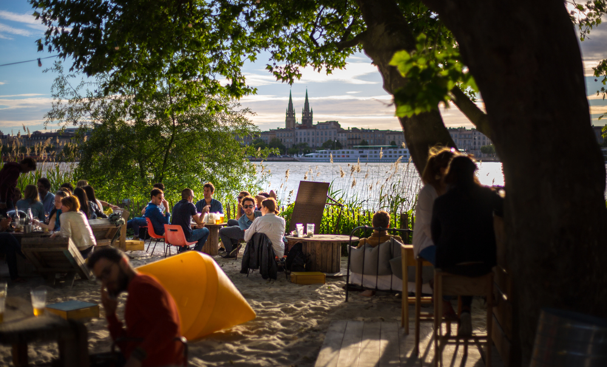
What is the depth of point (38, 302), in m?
3.33
